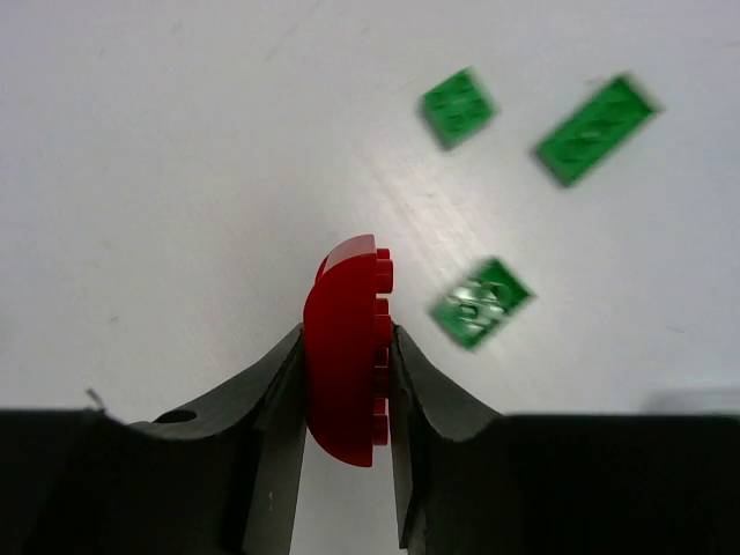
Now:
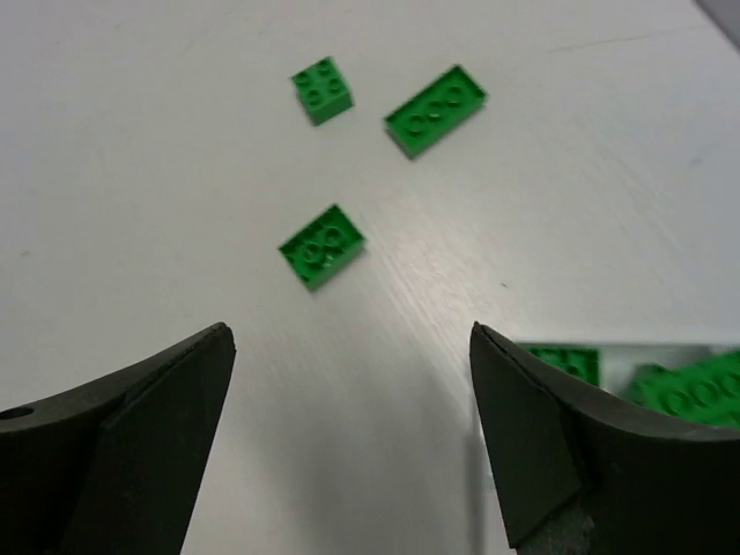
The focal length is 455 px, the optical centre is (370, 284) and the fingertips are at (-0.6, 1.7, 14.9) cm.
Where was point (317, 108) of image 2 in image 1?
[455, 134]
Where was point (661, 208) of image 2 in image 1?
out of view
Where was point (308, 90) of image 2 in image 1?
[446, 114]
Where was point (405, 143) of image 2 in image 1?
[559, 170]
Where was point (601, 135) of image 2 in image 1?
out of view
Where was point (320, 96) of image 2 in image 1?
[462, 122]
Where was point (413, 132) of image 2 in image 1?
[570, 157]
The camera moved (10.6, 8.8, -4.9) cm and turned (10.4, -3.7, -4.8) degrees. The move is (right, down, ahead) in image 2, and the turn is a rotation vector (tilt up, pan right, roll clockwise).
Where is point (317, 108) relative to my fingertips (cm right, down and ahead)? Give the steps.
Match in image 1: (455, 134)
Lens distortion: small
With the camera's turn undone = (455, 134) rotated by (-10.4, 3.7, 4.8) degrees = (490, 228)
Shift in x = 490 - 317 = 173 px
Pixels from centre = 490 - 370 = 120 px
Depth = (focal length * move right - pixels from centre * move ahead) / shift = (455 * 10.6 - 120 * (-4.9)) / 173 = (4823 - (-588)) / 173 = 5411 / 173 = 31.3 cm
Right of the camera = (x - centre x) * depth / focal length = (317 - 370) * 31.3 / 455 = -3.6 cm
Down from the camera = (y - centre y) * depth / focal length = (108 - 284) * 31.3 / 455 = -12.1 cm
Offset = (right, down, depth) - fingertips = (-3.6, -12.1, 31.3) - (-0.6, 1.7, 14.9) = (-3.0, -13.8, 16.4) cm
If I closed now, would that point be between the fingertips? no
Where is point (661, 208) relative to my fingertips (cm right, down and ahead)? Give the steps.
Match in image 1: out of view, so can't triangulate
Depth: about 28.5 cm
Right of the camera: about 18.5 cm
Down from the camera: about -4.8 cm
Offset = (right, down, depth) - fingertips = (18.5, -4.8, 28.5) - (-0.6, 1.7, 14.9) = (19.1, -6.5, 13.6) cm
If I closed now, would that point be between the fingertips? no
